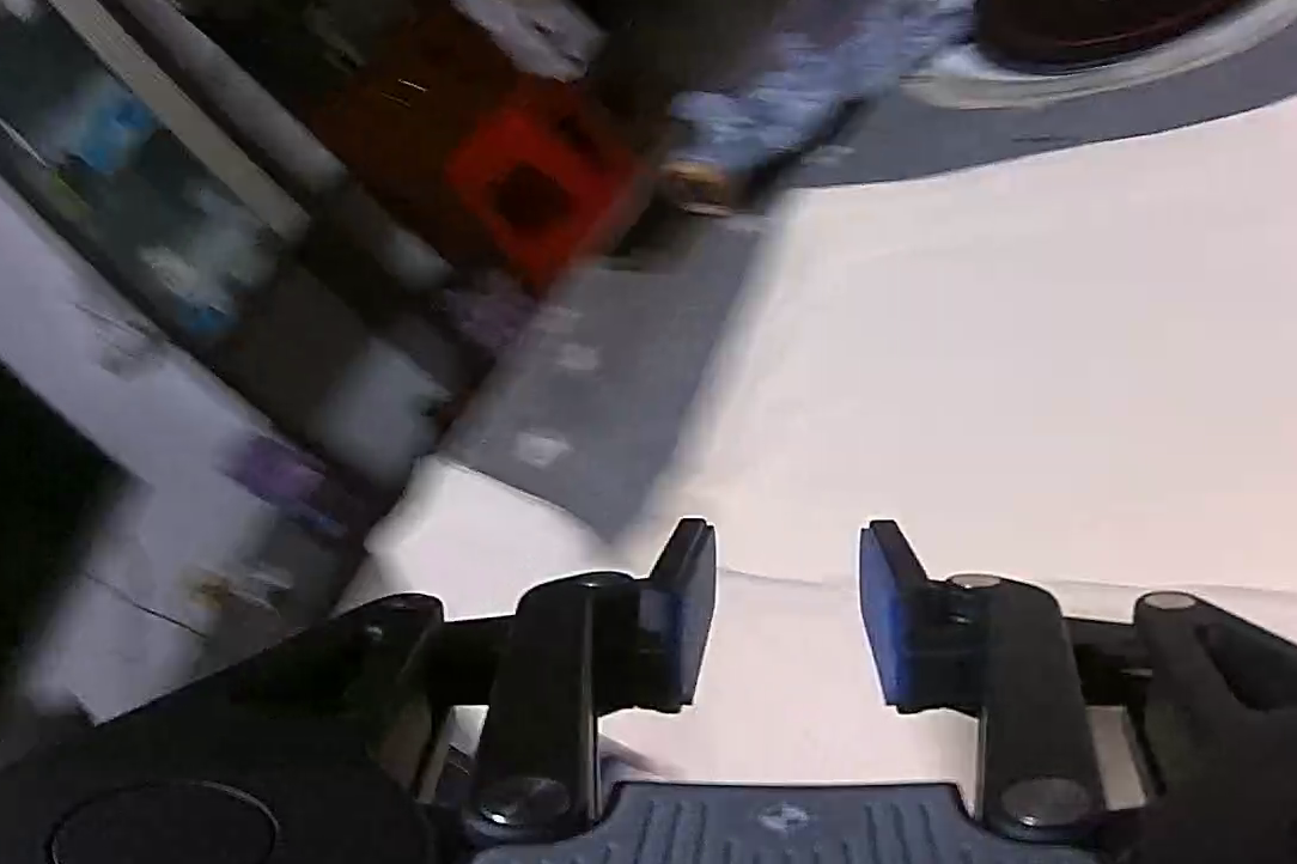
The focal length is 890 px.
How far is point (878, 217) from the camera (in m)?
0.389
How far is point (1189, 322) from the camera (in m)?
0.252
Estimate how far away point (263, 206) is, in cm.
158.4
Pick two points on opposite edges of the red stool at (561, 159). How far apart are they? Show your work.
True size: about 39.6 cm
Endpoints: (488, 229), (601, 121)
Apparent size = sqrt((601 - 488)^2 + (229 - 121)^2) = 156 px
